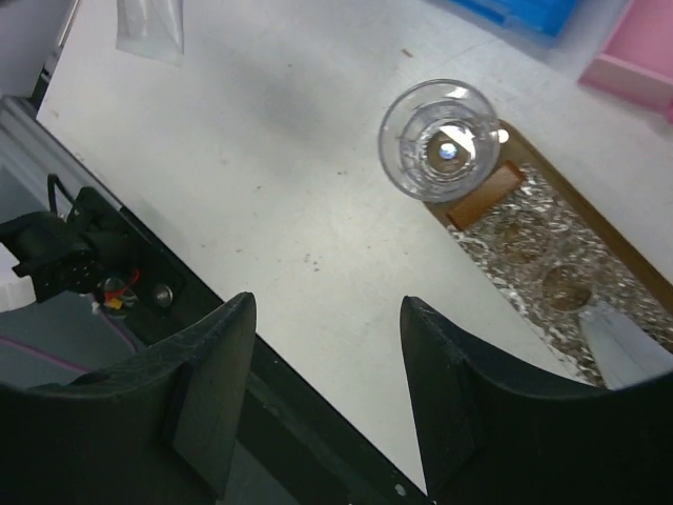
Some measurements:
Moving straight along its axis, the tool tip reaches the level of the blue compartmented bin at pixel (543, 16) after 24.6cm.
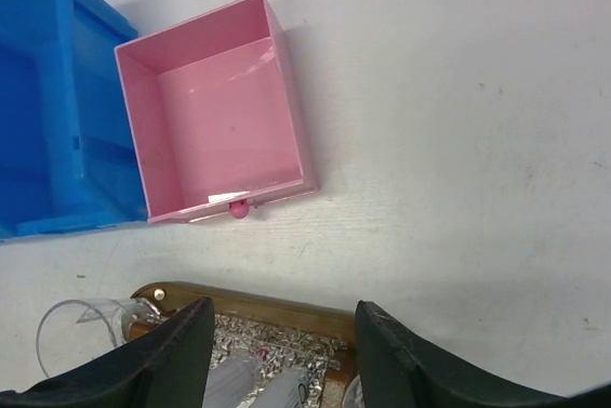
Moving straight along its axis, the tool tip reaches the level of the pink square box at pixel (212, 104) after 32.1cm.
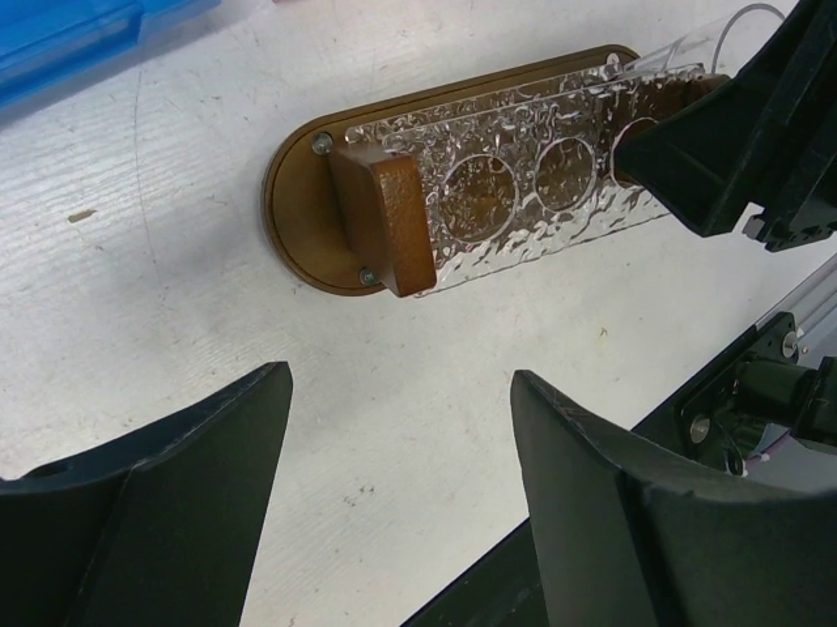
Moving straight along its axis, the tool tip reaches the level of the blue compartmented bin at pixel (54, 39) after 12.0cm.
